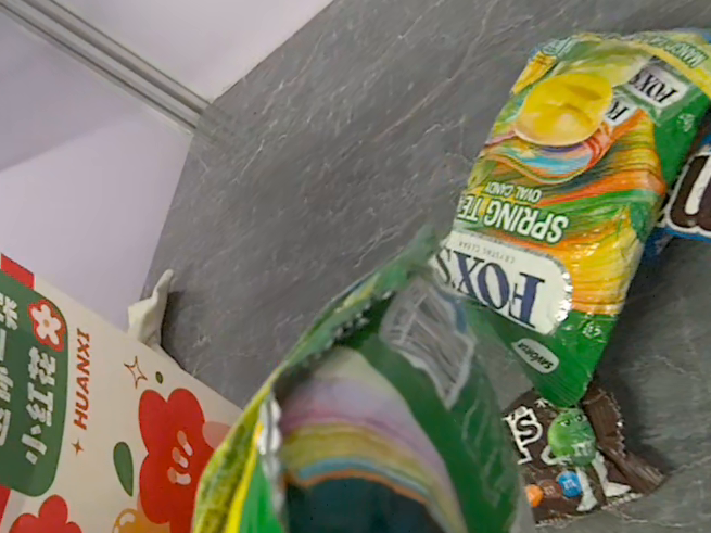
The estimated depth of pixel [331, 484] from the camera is 4 inches.
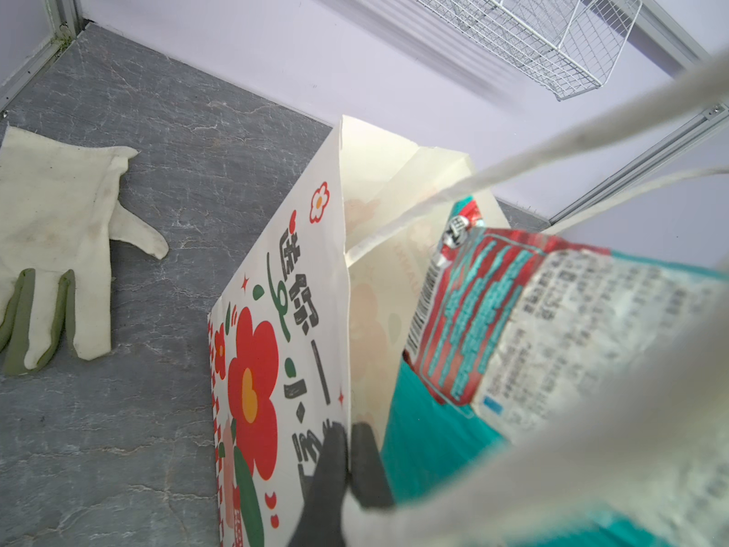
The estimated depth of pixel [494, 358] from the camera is 3 inches.
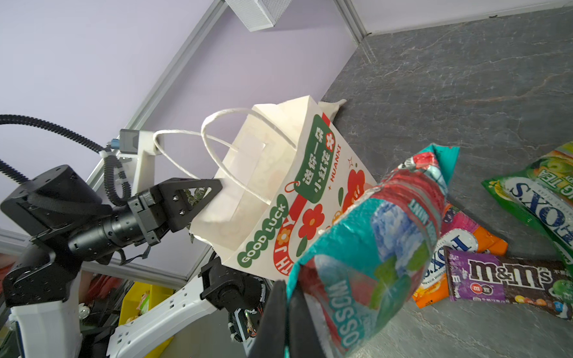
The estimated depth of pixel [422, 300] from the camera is 12 inches.
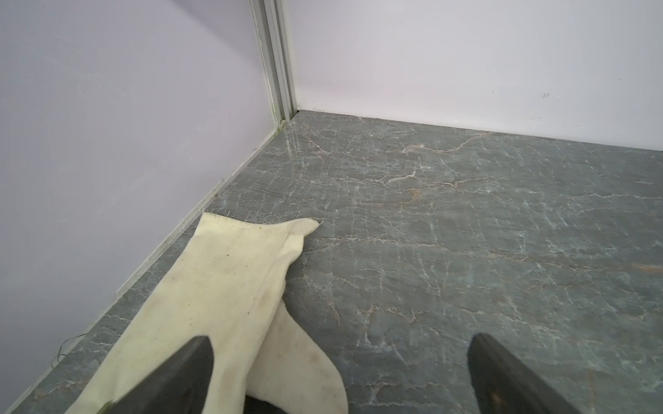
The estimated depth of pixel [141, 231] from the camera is 11 inches.
